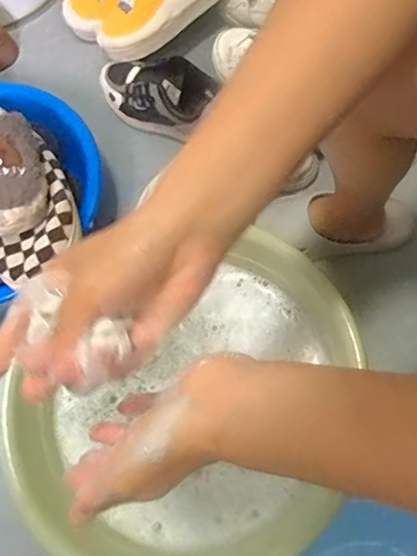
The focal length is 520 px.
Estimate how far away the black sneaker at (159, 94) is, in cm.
83.3
